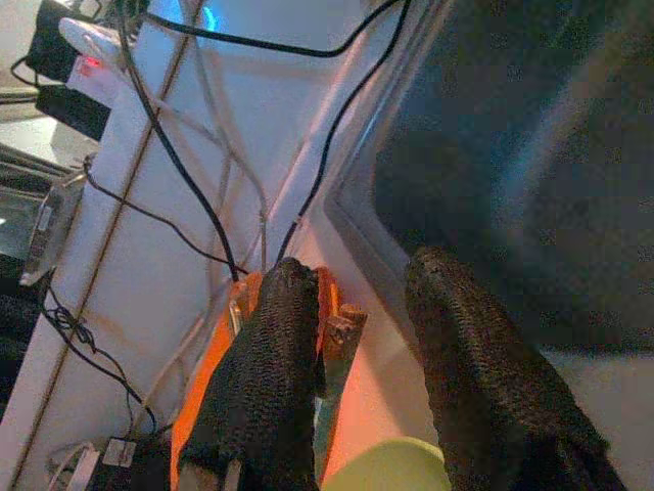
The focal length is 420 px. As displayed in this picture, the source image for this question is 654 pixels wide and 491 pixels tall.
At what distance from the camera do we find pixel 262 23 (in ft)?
1.339

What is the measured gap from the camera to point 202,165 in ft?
1.478

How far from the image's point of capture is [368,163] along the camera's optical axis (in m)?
0.386

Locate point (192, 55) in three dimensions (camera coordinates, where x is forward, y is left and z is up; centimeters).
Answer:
(40.7, 13.7, 19.0)

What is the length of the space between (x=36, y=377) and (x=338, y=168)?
0.455m

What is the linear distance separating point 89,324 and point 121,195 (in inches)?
7.23

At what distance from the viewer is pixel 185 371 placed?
54.8 centimetres

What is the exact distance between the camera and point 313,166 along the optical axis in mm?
481

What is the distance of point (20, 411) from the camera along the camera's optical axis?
530mm

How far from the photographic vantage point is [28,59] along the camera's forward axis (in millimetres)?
434

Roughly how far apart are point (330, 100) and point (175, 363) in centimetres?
38.6

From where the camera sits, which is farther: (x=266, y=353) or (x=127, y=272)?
(x=127, y=272)

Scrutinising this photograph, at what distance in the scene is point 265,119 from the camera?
0.451m

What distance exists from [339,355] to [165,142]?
34.4cm

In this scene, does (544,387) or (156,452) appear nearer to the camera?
(544,387)

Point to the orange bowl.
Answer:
(188, 426)

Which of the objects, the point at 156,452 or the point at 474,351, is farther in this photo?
the point at 156,452

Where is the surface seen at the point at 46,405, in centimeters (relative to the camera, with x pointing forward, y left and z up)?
(54.7, 37.9, -21.2)
